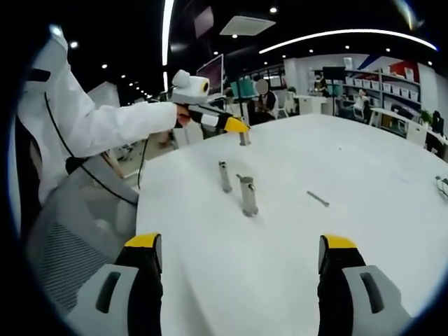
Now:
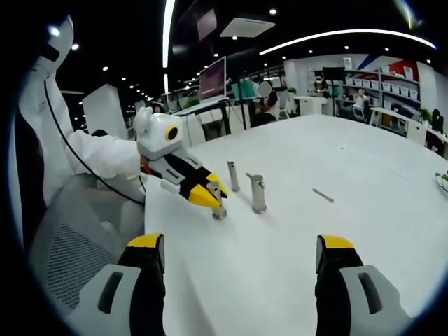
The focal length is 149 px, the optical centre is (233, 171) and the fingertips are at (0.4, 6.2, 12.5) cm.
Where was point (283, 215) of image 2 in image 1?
[275, 218]
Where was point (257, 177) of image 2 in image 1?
[247, 179]
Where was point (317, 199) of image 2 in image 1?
[311, 202]
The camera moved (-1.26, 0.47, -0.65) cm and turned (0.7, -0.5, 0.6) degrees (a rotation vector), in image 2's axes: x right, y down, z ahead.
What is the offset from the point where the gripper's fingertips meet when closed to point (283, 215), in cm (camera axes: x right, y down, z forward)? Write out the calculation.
Same point in image 1: (275, 218)
Lens distortion: small
With the camera's turn undone = (275, 218) rotated by (-0.7, 0.5, -0.6) degrees = (277, 220)
Shift in x = 277 - 283 = -6 px, too small to triangulate
Depth ≈ 22.7 cm
Right of the camera ≈ 8.1 cm
Down from the camera ≈ 7.3 cm
Offset = (right, down, depth) - fingertips = (8.1, 7.3, 22.7) - (0.4, 6.2, 12.5) = (7.7, 1.1, 10.2) cm
Between the fingers? no
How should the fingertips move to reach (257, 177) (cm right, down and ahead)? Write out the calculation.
Same point in image 1: (247, 179)
Lens distortion: small
With the camera's turn undone = (247, 179) rotated by (-0.7, 0.5, -0.6) degrees = (248, 181)
Shift in x = 248 - 257 = -9 px, too small to triangulate
Depth ≈ 22.2 cm
Right of the camera = (x - centre x) × depth / focal length = (257 - 233) × 22.2 / 149 = 3.6 cm
Down from the camera = (y - centre y) × depth / focal length = (177 - 171) × 22.2 / 149 = 0.9 cm
Offset = (right, down, depth) - fingertips = (3.6, 0.9, 22.2) - (0.4, 6.2, 12.5) = (3.2, -5.3, 9.7) cm
Between the fingers? no
